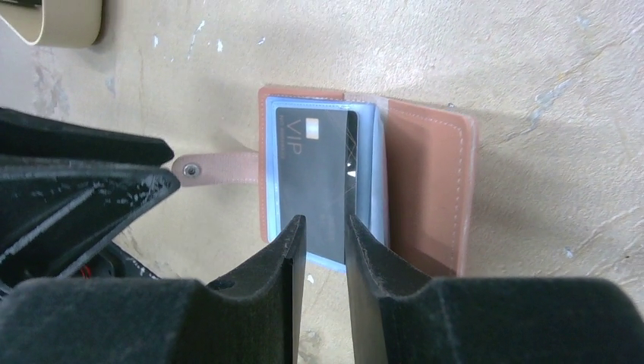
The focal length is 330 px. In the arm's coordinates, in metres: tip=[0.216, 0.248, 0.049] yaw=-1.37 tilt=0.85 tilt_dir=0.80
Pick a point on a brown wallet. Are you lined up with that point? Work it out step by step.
Brown wallet: pixel (430, 134)
Going straight down, the gripper lands at: (354, 206)
Offset right in the picture ≈ 0.034 m
Offset up in the picture ≈ 0.039 m
Picture right, in the arm's axes = (cos(yaw), sin(yaw)) = (cos(-1.37), sin(-1.37)) = (0.199, -0.980)
Picture up, in the arm's axes = (-sin(yaw), cos(yaw)) = (0.980, 0.199)
Move = offset right × picture right + offset up × picture up = 0.034 × (0.199, -0.980) + 0.039 × (0.980, 0.199) = (0.045, -0.026) m
Goal = tip + move = (0.216, 0.248) + (0.045, -0.026) = (0.261, 0.222) m
Distance to move = √(0.045² + (-0.026)²) = 0.052 m
Lined up (within 0.02 m)? 0.052 ≥ 0.02, so no
